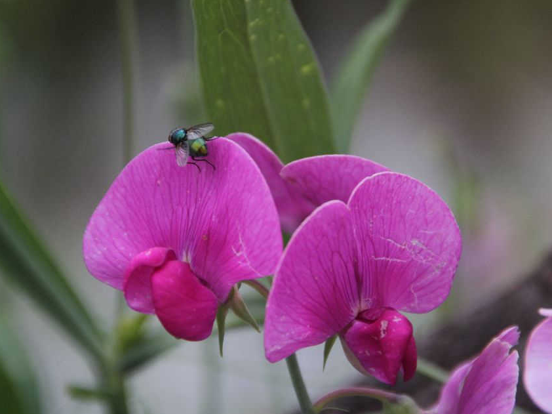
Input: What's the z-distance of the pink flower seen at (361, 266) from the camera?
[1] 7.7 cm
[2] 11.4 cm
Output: 2
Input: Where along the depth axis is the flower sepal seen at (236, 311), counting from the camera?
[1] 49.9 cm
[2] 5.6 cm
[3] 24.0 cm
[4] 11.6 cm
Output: 4
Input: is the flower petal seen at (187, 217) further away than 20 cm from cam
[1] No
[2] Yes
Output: 1
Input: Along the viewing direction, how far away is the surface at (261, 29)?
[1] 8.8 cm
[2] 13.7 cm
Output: 2
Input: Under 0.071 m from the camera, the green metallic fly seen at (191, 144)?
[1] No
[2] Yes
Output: 1
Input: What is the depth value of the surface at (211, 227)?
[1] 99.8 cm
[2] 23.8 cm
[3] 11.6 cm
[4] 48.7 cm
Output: 3
